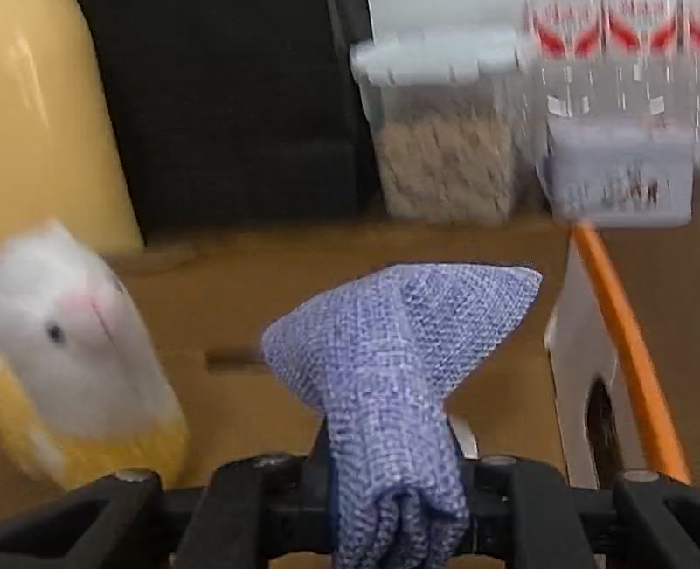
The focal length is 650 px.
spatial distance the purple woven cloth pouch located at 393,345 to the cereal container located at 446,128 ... 32.7 centimeters
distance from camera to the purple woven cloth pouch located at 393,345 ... 12.8 centimeters
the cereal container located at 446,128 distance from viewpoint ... 42.7 centimeters
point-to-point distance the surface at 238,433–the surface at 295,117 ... 26.4 centimeters
